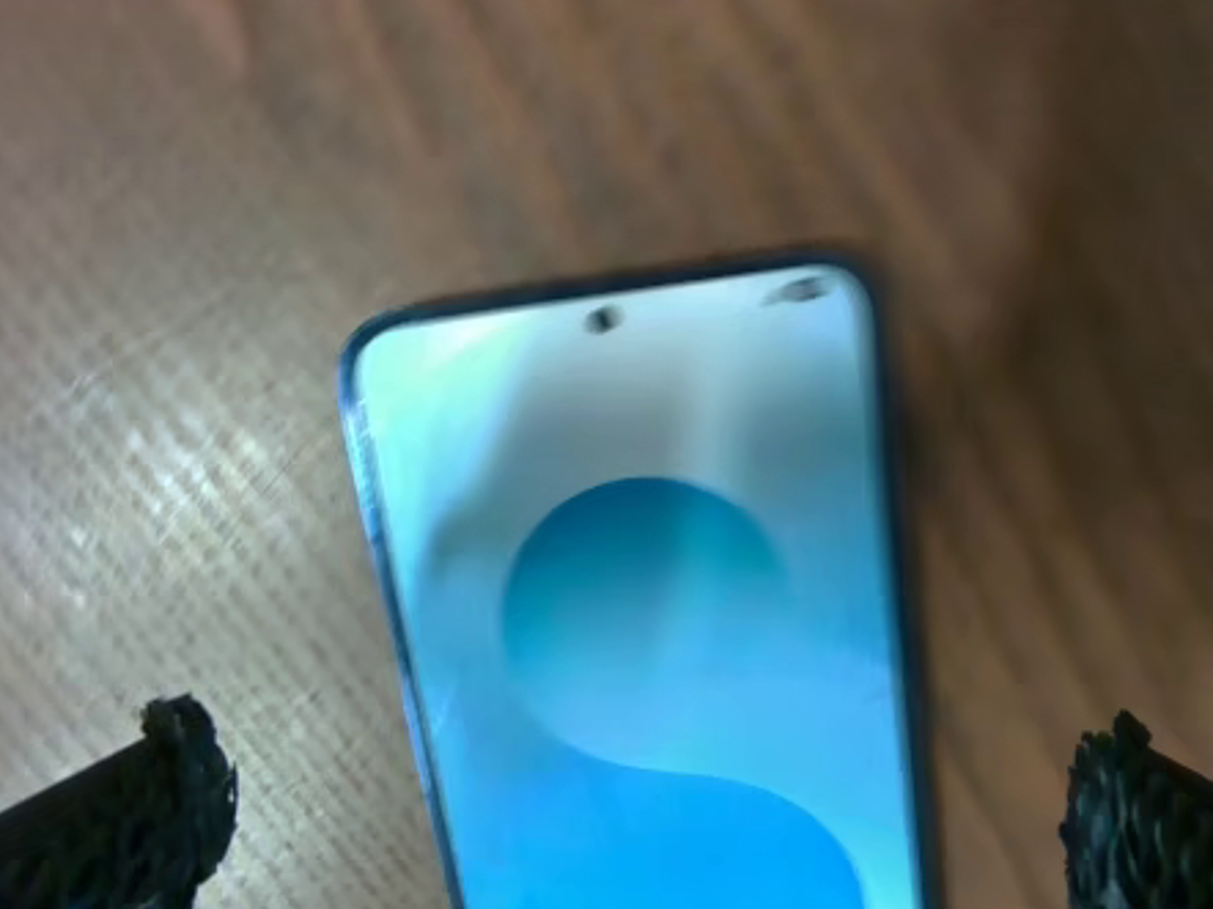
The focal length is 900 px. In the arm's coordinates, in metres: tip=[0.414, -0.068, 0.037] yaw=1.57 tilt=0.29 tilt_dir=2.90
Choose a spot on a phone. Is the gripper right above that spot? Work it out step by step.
Phone: pixel (624, 459)
Spot straight below the gripper: (622, 655)
Gap right in the image ≈ 0.000 m
Gap up in the image ≈ 0.030 m
Image right, in the arm's axes = (cos(yaw), sin(yaw)) = (cos(1.57), sin(1.57)) = (0.001, 1.000)
Image up, in the arm's axes = (-sin(yaw), cos(yaw)) = (-1.000, 0.001)
Move = gap right * image right + gap up * image up = 0.000 * (0.001, 1.000) + 0.030 * (-1.000, 0.001) = (-0.030, 0.000) m
Goal = tip + move = (0.414, -0.068) + (-0.030, 0.000) = (0.384, -0.068) m
Distance to move = sqrt((-0.030)^2 + 0.000^2) = 0.030 m
Lined up (within 0.02 m)? 0.030 >= 0.02, so no
